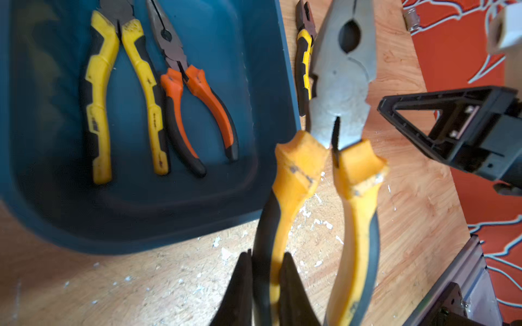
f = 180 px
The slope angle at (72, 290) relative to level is 0 deg.
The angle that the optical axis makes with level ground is 60 deg.
